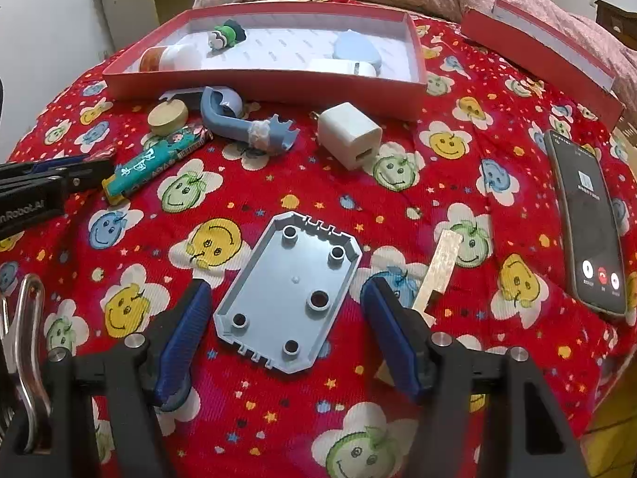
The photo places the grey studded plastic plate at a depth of 11.6 cm.
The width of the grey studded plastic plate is 4.5 cm.
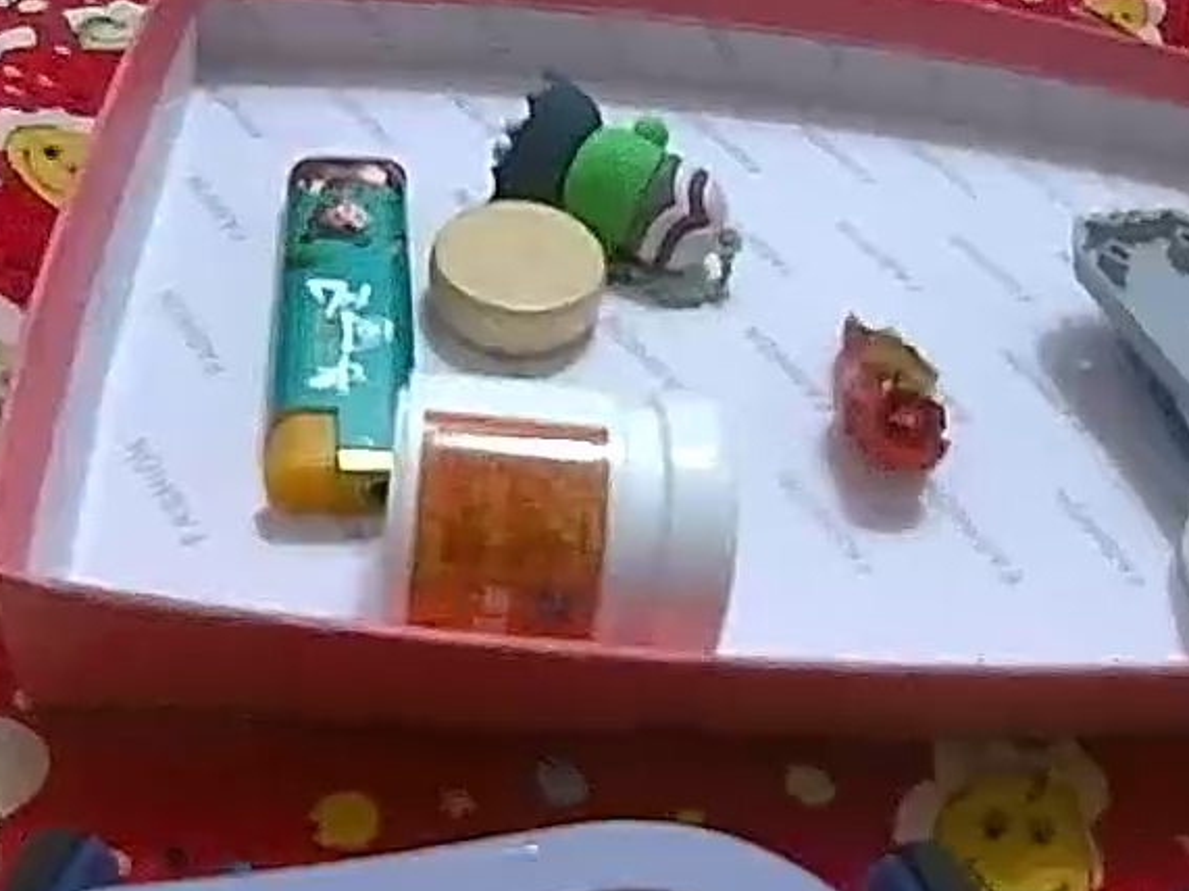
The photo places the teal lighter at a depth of 20.6 cm.
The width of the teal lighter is 2.3 cm.
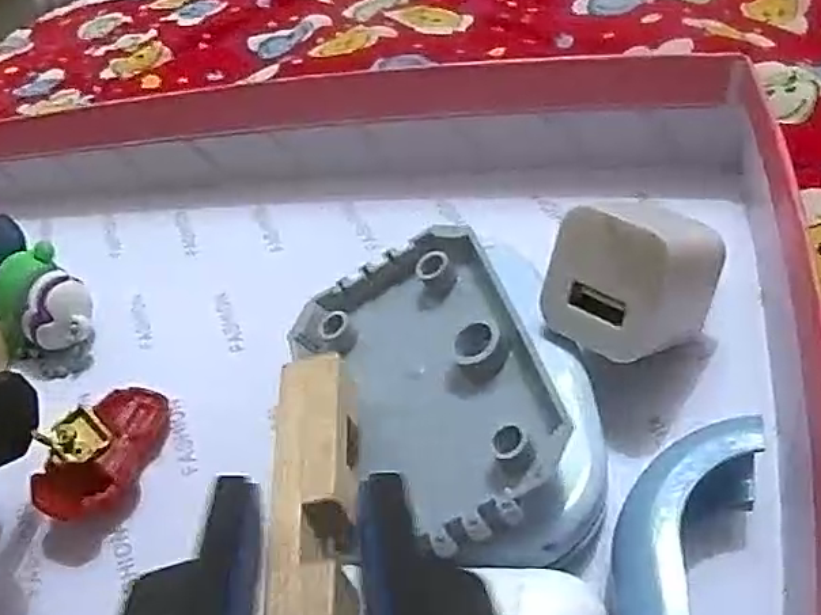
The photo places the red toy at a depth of 17.2 cm.
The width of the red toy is 2.3 cm.
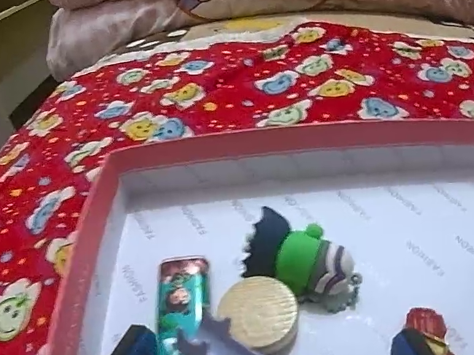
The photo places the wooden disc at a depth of 14.1 cm.
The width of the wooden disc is 3.2 cm.
